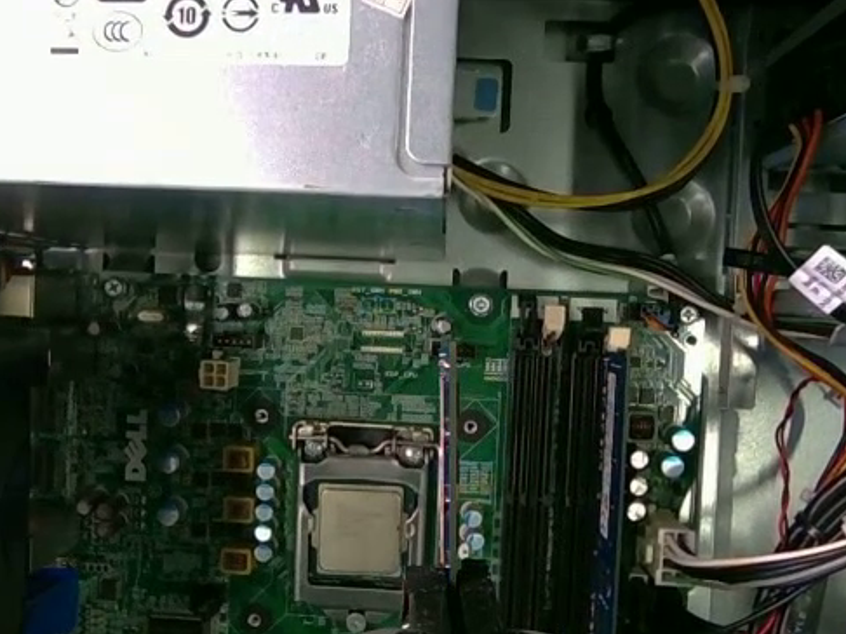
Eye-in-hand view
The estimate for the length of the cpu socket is 6.5 centimetres.
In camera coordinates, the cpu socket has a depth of 24.2 centimetres.
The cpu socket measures 4.4 centimetres across.
